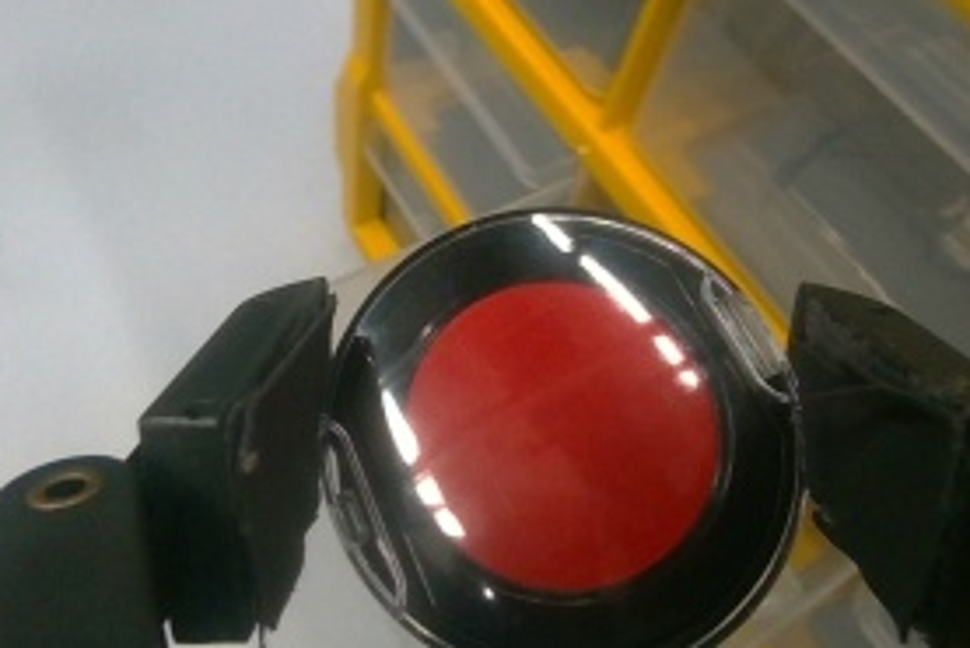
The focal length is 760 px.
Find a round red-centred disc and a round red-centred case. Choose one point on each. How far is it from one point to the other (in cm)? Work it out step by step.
Round red-centred disc: at (562, 418), depth: about 8.4 cm
Round red-centred case: at (562, 485), depth: about 8.3 cm
Offset across the image: about 0.7 cm
Depth offset = 8.4 - 8.3 = 0.1 cm
Distance = sqrt(offset across the image^2 + depth offset^2) = sqrt(0.7^2 + 0.1^2) = 0.7 cm
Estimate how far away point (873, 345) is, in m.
0.079
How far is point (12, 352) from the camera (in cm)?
36.8
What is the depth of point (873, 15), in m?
0.129
